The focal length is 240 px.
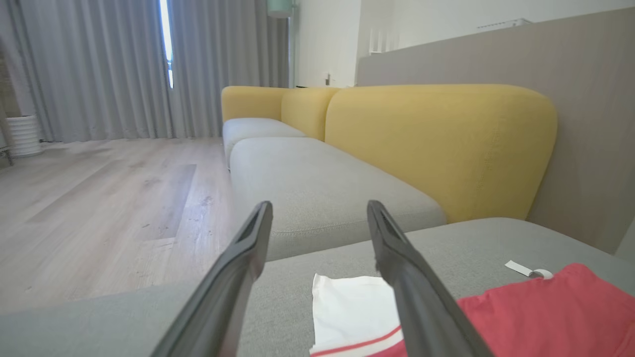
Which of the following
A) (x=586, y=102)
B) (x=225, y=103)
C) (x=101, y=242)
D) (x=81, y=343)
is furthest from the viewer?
(x=225, y=103)

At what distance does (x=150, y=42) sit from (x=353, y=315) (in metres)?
3.62

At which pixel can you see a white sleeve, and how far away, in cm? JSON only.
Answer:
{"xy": [347, 308], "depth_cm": 27.8}

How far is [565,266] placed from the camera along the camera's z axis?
380mm

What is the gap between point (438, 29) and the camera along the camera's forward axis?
137.7cm

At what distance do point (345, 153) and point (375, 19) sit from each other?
116.4 centimetres

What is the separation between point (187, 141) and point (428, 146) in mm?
2940

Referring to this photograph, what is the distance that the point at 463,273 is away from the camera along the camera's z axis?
1.137 feet

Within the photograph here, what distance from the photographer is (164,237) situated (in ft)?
3.44

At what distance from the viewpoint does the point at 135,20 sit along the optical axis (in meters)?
2.58

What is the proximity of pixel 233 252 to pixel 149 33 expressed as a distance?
3.68 m

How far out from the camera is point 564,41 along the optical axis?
2.207 feet

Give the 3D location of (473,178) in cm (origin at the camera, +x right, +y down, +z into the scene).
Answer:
(43.9, -3.0, 67.2)

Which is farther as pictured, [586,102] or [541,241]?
[586,102]

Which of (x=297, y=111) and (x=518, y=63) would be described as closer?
(x=518, y=63)

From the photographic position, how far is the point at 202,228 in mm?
1134

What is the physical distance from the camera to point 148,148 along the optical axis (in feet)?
8.18

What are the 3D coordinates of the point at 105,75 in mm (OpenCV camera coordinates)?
(-2417, -1302, 2658)
